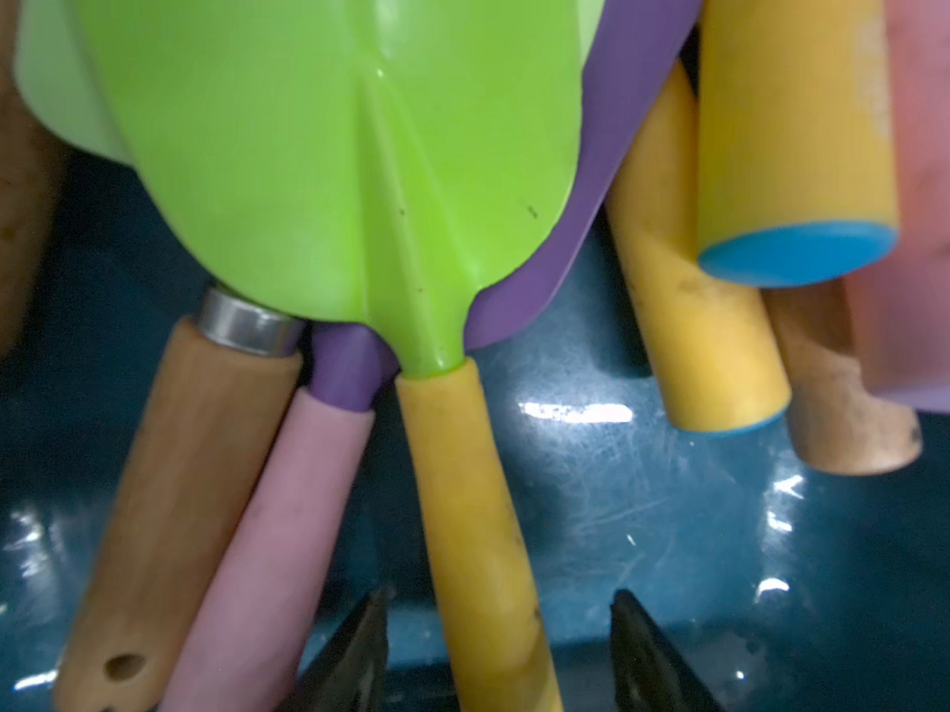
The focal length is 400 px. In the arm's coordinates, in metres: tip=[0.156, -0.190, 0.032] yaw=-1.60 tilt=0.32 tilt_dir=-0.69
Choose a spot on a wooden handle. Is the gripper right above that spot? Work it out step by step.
Wooden handle: pixel (184, 467)
Spot straight below the gripper: (505, 576)
Offset right in the image ≈ -0.063 m
Offset up in the image ≈ 0.032 m
Image right, in the arm's axes = (cos(yaw), sin(yaw)) = (cos(-1.60), sin(-1.60)) = (-0.029, -1.000)
Image up, in the arm's axes = (-sin(yaw), cos(yaw)) = (1.000, -0.029)
Move = offset right * image right + offset up * image up = -0.063 * (-0.029, -1.000) + 0.032 * (1.000, -0.029) = (0.034, 0.062) m
Target = tip + move = (0.156, -0.190) + (0.034, 0.062) = (0.190, -0.128) m
Distance to move = sqrt(0.034^2 + 0.062^2) = 0.071 m
Lined up (within 0.02 m)? 0.071 >= 0.02, so no
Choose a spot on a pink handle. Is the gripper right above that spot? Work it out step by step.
Pink handle: pixel (273, 528)
Spot straight below the gripper: (505, 576)
Offset right in the image ≈ -0.049 m
Offset up in the image ≈ 0.020 m
Image right, in the arm's axes = (cos(yaw), sin(yaw)) = (cos(-1.60), sin(-1.60)) = (-0.029, -1.000)
Image up, in the arm's axes = (-sin(yaw), cos(yaw)) = (1.000, -0.029)
Move = offset right * image right + offset up * image up = -0.049 * (-0.029, -1.000) + 0.020 * (1.000, -0.029) = (0.021, 0.048) m
Target = tip + move = (0.156, -0.190) + (0.021, 0.048) = (0.177, -0.142) m
Distance to move = sqrt(0.021^2 + 0.048^2) = 0.052 m
Lined up (within 0.02 m)? 0.052 >= 0.02, so no
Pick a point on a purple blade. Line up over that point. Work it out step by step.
Purple blade: pixel (621, 123)
Spot straight below the gripper: (505, 576)
Offset right in the image ≈ 0.022 m
Offset up in the image ≈ 0.093 m
Image right, in the arm's axes = (cos(yaw), sin(yaw)) = (cos(-1.60), sin(-1.60)) = (-0.029, -1.000)
Image up, in the arm's axes = (-sin(yaw), cos(yaw)) = (1.000, -0.029)
Move = offset right * image right + offset up * image up = 0.022 * (-0.029, -1.000) + 0.093 * (1.000, -0.029) = (0.092, -0.025) m
Target = tip + move = (0.156, -0.190) + (0.092, -0.025) = (0.248, -0.215) m
Distance to move = sqrt(0.092^2 + (-0.025)^2) = 0.095 m
Lined up before moving (within 0.02 m)? 0.095 >= 0.02, so no
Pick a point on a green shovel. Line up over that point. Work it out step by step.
Green shovel: pixel (395, 217)
Spot straight below the gripper: (505, 576)
Offset right in the image ≈ -0.020 m
Offset up in the image ≈ 0.075 m
Image right, in the arm's axes = (cos(yaw), sin(yaw)) = (cos(-1.60), sin(-1.60)) = (-0.029, -1.000)
Image up, in the arm's axes = (-sin(yaw), cos(yaw)) = (1.000, -0.029)
Move = offset right * image right + offset up * image up = -0.020 * (-0.029, -1.000) + 0.075 * (1.000, -0.029) = (0.076, 0.018) m
Target = tip + move = (0.156, -0.190) + (0.076, 0.018) = (0.232, -0.172) m
Distance to move = sqrt(0.076^2 + 0.018^2) = 0.078 m
Lined up before moving (within 0.02 m)? 0.078 >= 0.02, so no
